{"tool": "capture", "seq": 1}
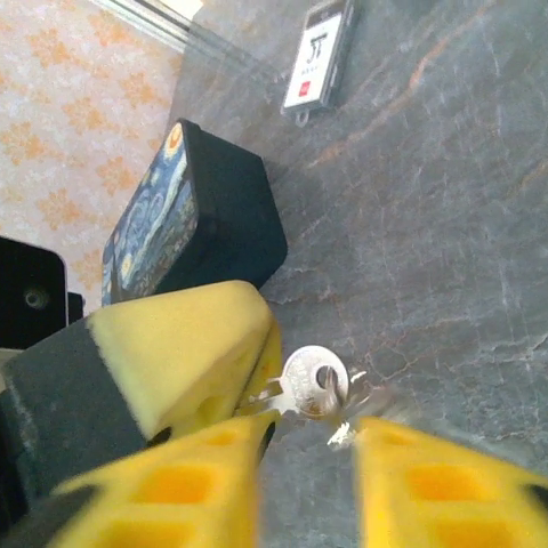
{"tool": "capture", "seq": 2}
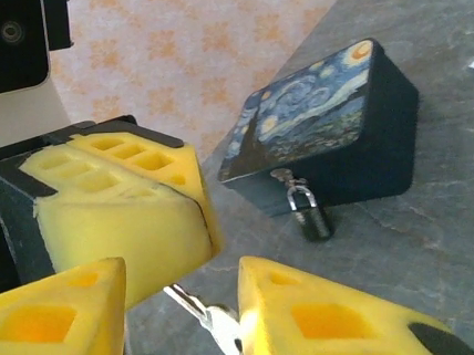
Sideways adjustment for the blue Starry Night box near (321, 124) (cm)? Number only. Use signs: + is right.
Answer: 12.0
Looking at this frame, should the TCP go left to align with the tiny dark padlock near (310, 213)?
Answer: no
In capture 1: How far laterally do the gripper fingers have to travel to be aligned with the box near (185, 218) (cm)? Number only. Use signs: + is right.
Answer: -8.1
